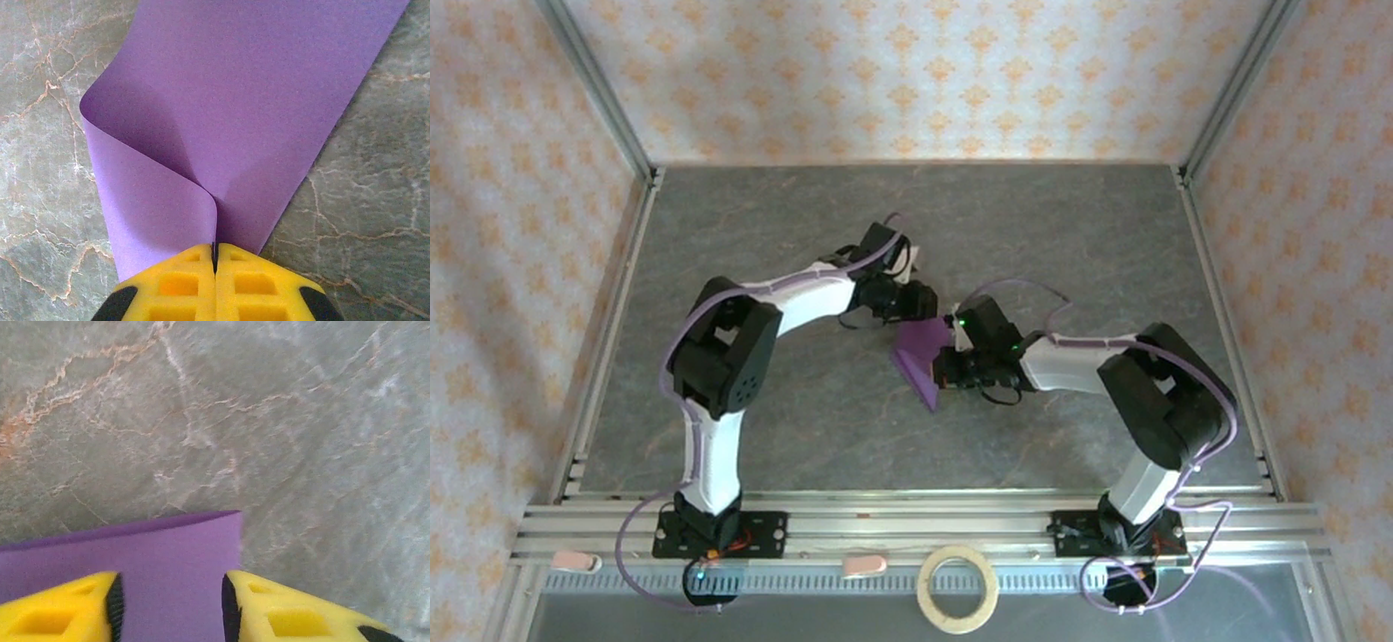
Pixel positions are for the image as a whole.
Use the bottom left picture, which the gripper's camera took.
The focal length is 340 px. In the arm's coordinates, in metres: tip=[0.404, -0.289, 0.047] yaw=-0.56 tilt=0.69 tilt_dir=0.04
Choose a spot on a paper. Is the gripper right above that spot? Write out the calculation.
Paper: at (153, 550)
Going straight down, the gripper lands at: (122, 558)
Gap right in the image ~ 0.012 m
Gap up in the image ~ -0.001 m
Image right, in the arm's axes = (cos(yaw), sin(yaw)) = (cos(-0.56), sin(-0.56)) = (0.847, -0.531)
Image up, in the arm's axes = (-sin(yaw), cos(yaw)) = (0.531, 0.847)
Move = gap right * image right + gap up * image up = 0.012 * (0.847, -0.531) + (-0.001) * (0.531, 0.847) = (0.010, -0.007) m
Target = tip + move = (0.404, -0.289) + (0.010, -0.007) = (0.414, -0.296) m
Distance to move = sqrt(0.010**2 + (-0.007)**2) = 0.012 m
Lined up (within 0.02 m)? 0.012 < 0.02, so yes
